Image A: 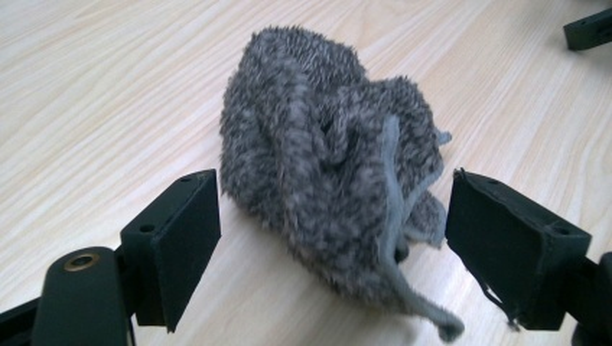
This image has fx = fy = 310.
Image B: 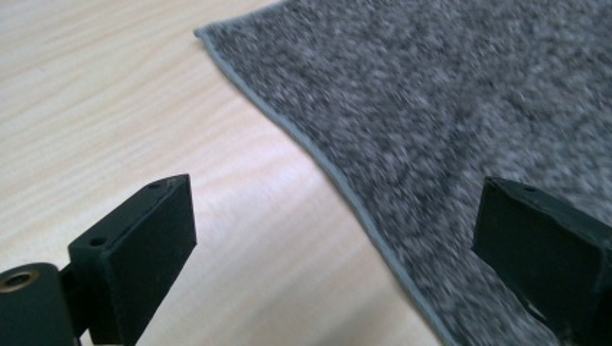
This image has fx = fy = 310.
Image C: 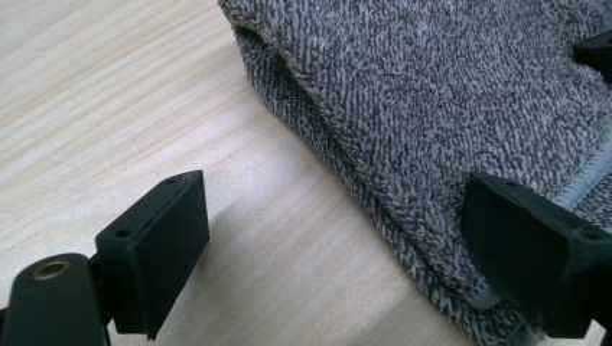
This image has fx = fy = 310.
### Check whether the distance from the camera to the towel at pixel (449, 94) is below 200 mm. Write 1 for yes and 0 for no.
1

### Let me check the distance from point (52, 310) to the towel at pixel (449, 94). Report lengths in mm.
106

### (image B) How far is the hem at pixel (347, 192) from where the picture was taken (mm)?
154

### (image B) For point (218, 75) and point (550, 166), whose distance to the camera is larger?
point (218, 75)

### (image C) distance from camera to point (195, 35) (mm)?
143

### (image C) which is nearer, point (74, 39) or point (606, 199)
point (606, 199)

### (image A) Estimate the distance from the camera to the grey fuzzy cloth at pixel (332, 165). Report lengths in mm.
123

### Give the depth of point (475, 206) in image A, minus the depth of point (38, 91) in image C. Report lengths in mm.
-41

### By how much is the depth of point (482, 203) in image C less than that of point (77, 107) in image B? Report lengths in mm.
104

